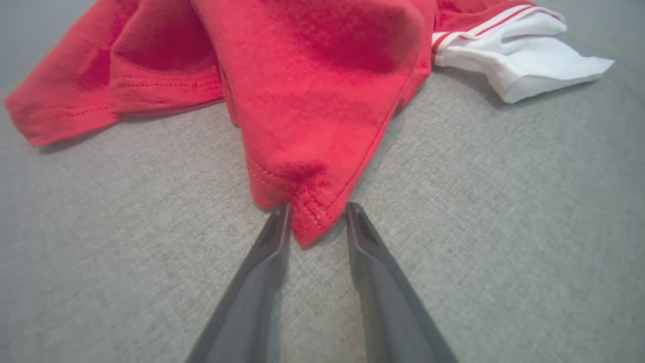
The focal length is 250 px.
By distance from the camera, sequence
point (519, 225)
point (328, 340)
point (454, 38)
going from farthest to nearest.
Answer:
1. point (454, 38)
2. point (519, 225)
3. point (328, 340)

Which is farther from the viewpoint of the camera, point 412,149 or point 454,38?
point 454,38

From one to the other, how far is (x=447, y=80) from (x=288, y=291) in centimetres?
15.5

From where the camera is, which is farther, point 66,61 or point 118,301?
point 66,61

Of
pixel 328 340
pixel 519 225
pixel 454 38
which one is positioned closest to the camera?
pixel 328 340

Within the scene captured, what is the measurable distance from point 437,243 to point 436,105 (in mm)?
84

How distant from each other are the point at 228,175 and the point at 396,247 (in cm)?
7.7

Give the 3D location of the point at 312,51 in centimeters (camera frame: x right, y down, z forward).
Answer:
(-0.3, -4.7, 9.4)

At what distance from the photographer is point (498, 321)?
8.4 centimetres

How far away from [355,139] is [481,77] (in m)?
0.128

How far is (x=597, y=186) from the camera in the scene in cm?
12.2

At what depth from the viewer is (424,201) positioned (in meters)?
0.107

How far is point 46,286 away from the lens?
8.3 centimetres

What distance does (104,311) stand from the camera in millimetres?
79

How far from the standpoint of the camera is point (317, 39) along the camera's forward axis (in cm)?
9.3

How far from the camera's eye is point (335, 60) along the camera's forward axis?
0.315 ft

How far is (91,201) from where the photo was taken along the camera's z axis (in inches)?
4.11

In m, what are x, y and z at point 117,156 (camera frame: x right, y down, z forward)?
(-0.100, -0.010, 0.120)

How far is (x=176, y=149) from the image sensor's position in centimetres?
12.2

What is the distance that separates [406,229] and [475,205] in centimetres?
3.6

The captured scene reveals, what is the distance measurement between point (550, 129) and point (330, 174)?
0.142 metres

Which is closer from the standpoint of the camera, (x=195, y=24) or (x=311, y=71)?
(x=311, y=71)

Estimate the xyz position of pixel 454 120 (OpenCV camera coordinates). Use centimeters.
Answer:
(7.4, -3.1, 13.7)
